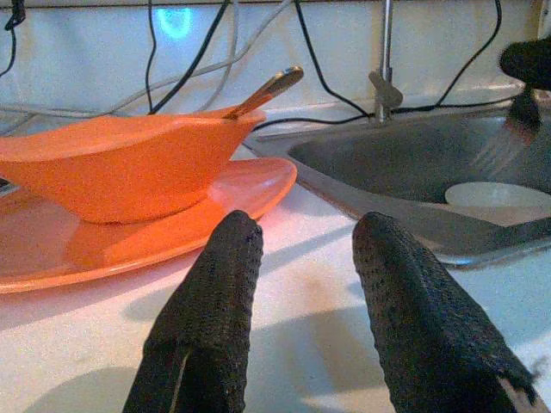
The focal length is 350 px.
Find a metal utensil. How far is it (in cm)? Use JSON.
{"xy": [291, 75], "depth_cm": 17.1}
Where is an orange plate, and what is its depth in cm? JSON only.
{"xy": [52, 249], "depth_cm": 19.1}
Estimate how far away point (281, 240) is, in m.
0.193
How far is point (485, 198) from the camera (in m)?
0.569
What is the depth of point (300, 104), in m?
0.591
